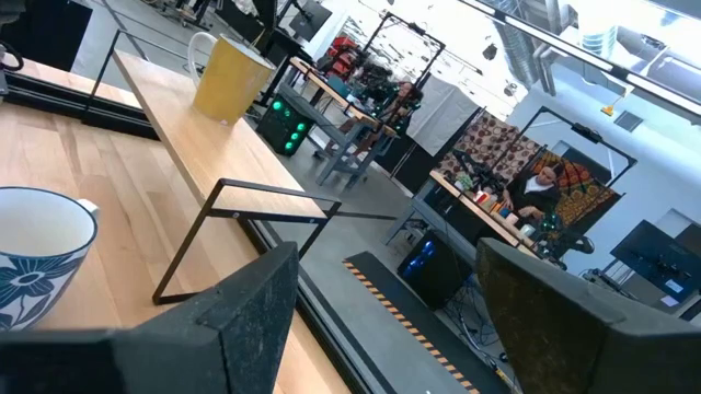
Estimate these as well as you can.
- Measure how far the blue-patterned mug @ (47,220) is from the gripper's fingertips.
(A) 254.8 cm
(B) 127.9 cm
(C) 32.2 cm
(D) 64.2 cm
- (C) 32.2 cm
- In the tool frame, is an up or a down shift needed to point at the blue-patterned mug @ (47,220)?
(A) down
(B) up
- (A) down
